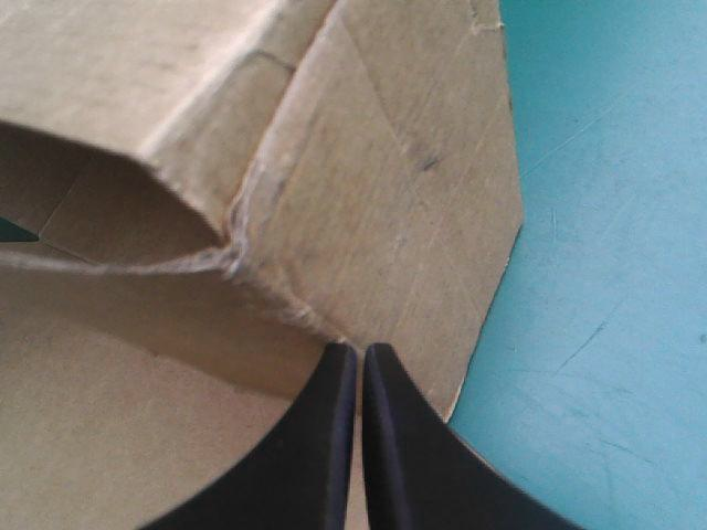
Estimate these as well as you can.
Am I, at my fingertips, closer than 3 centimetres to the board seen at (365, 199)? Answer: no
